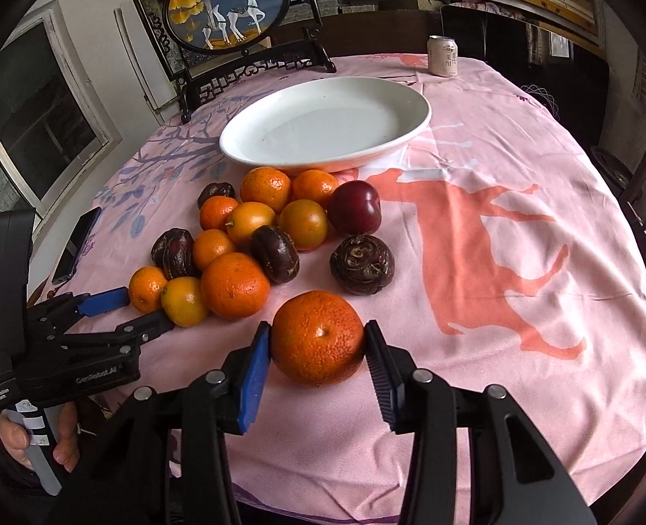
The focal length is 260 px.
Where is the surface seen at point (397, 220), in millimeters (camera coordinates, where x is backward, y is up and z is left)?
(-190, 32, -57)

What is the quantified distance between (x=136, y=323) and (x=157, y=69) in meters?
1.628

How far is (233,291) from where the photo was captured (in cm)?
14.5

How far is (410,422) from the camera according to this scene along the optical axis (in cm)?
6.2

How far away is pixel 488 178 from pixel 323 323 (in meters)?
0.201

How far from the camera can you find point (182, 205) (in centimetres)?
26.6

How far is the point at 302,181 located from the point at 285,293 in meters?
0.087

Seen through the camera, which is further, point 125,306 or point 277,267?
point 125,306

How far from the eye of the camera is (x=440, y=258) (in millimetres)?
164

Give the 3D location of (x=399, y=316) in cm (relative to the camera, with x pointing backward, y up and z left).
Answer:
(-14.8, -3.2, -4.6)

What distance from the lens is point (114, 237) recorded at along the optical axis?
27.1cm

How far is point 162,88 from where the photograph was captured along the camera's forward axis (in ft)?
3.481

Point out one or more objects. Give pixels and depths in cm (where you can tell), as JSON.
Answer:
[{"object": "dark stand", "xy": [223, 18]}, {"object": "single orange", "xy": [318, 336], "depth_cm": 10.5}, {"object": "large water chestnut", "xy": [361, 263]}, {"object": "plate", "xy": [324, 122], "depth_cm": 29.6}, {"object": "drink can", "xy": [441, 56], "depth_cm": 34.6}, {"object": "red plum", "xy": [354, 207], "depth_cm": 16.7}]

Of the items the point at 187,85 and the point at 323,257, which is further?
the point at 187,85

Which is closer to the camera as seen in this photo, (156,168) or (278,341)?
(278,341)

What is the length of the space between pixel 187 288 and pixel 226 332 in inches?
1.57

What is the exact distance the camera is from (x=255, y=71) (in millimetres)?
503

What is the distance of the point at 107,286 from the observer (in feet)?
0.718
